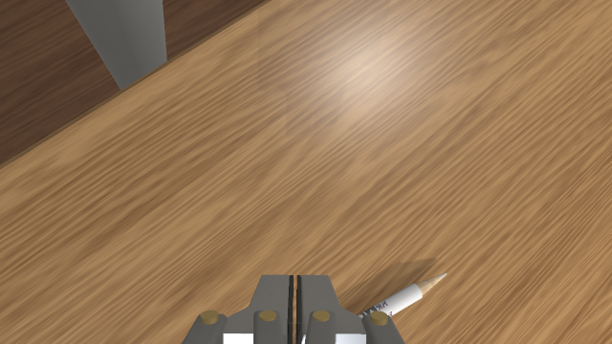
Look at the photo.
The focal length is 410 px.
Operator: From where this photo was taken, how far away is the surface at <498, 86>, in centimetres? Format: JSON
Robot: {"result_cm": 24.6}
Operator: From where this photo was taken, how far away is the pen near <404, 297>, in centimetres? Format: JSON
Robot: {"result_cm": 21.5}
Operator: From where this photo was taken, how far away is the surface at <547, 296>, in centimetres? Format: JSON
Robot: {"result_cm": 25.4}
